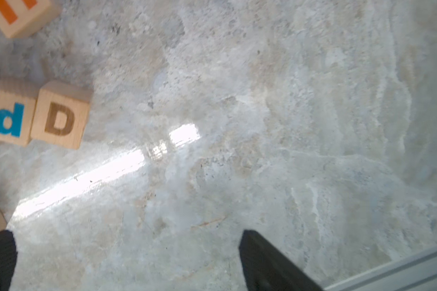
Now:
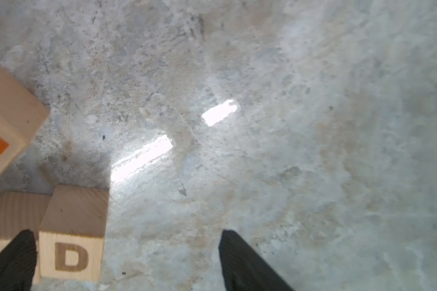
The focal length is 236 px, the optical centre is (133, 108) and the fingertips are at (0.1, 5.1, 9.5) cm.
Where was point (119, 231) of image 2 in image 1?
[94, 135]
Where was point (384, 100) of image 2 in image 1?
[291, 53]
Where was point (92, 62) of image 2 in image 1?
out of view
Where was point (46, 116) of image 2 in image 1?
[58, 13]
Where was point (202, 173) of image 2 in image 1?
[167, 90]
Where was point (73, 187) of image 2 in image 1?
[65, 82]
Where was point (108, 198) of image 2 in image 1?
[92, 98]
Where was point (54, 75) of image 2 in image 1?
out of view
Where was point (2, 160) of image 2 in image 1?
[29, 15]
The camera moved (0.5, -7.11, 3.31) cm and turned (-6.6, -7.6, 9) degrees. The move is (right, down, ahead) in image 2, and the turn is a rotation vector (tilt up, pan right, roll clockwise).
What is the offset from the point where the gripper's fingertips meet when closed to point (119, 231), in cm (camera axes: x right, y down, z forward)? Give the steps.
Same point in image 1: (94, 135)
Lens distortion: small
Without the rotation = (94, 135) rotated by (6.6, 7.6, -9) degrees = (128, 111)
Parallax in y = 111 - 231 = -120 px
Pixels from centre = 111 - 108 = 3 px
Depth = (focal length · move down - pixels from centre · move ahead) / parallax = (236 · (-7.11) - 3 · 3.31) / (-120) = (-1677.96 - 9.93) / (-120) = -1687.89 / (-120) = 14.1 cm
Right of the camera ≈ -0.9 cm
Down from the camera ≈ 6.9 cm
From the fingertips = (right, down, depth) - fingertips = (-0.9, 6.9, 14.1) - (0.1, 5.1, 9.5) = (-1.0, 1.8, 4.6) cm
Would closing now pinch that exact spot? no
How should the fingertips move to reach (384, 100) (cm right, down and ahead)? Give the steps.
Same point in image 1: (291, 53)
Lens distortion: small
Without the rotation = (291, 53) rotated by (6.6, 7.6, -9) degrees = (334, -15)
Parallax in y = -15 - 100 = -115 px
Pixels from centre = -15 - 108 = -123 px
Depth = (focal length · move down - pixels from centre · move ahead) / parallax = (236 · (-7.11) - (-123) · 3.31) / (-115) = (-1677.96 - (-407.13)) / (-115) = -1270.83 / (-115) = 11.1 cm
Right of the camera = (x - centre x) · depth / focal length = (384 - 133) · 11.1 / 236 = 11.8 cm
Down from the camera = (y - centre y) · depth / focal length = (100 - 108) · 11.1 / 236 = -0.4 cm
From the fingertips = (right, down, depth) - fingertips = (11.8, -0.4, 11.1) - (0.1, 5.1, 9.5) = (11.7, -5.5, 1.6) cm
Would closing now pinch that exact spot? no
